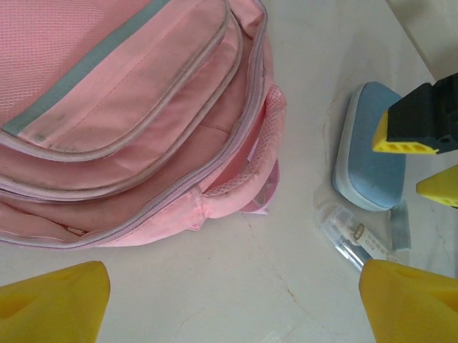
In a per-half count of items, which half's total, left or right, does the teal trim strip @ column 132, row 25 not add to?
right
What sign is the bag @ column 142, row 106's horizontal offset from centre if leftward counts as positive, positive or negative?
positive
